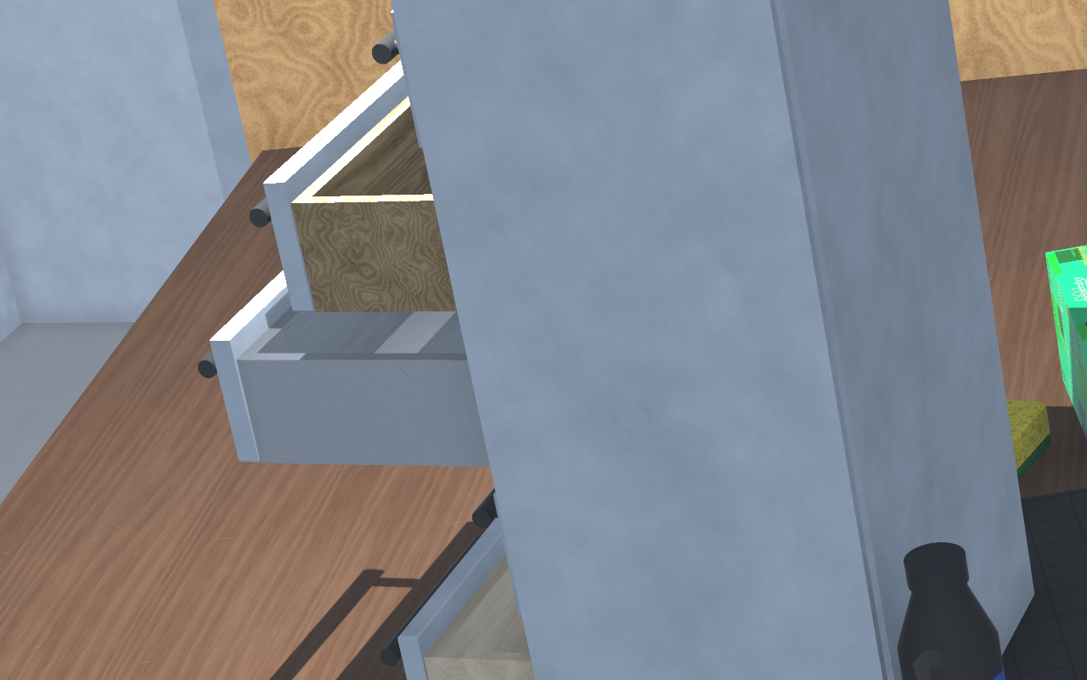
<question>Find the real distance, not the image one, between the bottle located at x=945, y=620 and the point at x=921, y=188. Use meters.</question>
<answer>~0.23 m</answer>
<question>What's the front-to-back distance from the point at x=641, y=269 to the point at x=75, y=132, relative to the camera? Use meters.</question>
<answer>~3.37 m</answer>
<question>Distance of the bottle located at x=945, y=620 from the lens? Use meters.</question>
<answer>~1.66 m</answer>
<question>How far away does the point at x=42, y=177 sit from the point where this was shot? Use meters.</question>
<answer>~5.09 m</answer>
<question>From where this photo was taken, how far away is the point at x=921, y=188? Use meters.</question>
<answer>~1.75 m</answer>
